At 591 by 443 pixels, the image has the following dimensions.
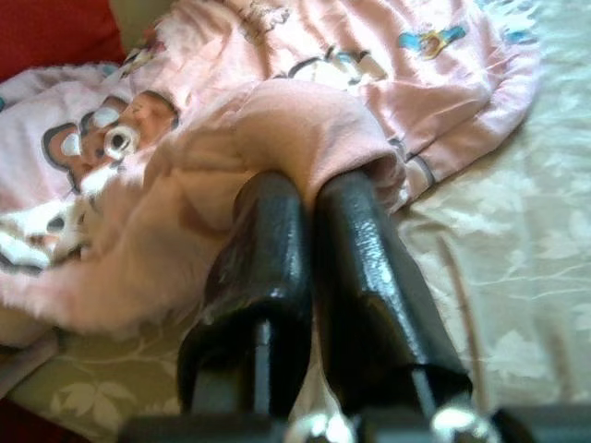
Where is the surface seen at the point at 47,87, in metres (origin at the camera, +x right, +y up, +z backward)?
(-0.399, 0.215, -0.599)

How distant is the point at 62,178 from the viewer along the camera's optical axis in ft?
1.48

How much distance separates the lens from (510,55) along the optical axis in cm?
54.2

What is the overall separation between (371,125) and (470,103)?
453 mm

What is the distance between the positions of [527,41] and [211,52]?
511mm

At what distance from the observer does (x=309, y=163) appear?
78mm

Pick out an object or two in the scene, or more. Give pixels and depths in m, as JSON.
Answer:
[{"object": "single pink blanket", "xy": [305, 121], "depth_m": 0.086}]

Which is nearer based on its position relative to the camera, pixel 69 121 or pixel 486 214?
pixel 486 214

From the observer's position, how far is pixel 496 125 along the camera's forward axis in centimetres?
47.5

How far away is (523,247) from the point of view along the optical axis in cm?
38.3

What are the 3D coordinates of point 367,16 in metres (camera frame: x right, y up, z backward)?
(0.135, 0.359, -0.644)

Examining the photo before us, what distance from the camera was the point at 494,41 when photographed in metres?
0.57

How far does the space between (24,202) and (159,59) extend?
13.72 inches

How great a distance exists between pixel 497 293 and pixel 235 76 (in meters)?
0.47

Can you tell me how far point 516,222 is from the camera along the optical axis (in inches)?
15.83

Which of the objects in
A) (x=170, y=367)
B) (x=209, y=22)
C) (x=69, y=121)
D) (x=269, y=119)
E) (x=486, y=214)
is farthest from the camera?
(x=209, y=22)

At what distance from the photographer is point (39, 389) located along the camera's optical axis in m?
0.37

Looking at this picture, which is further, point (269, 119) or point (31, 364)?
point (31, 364)
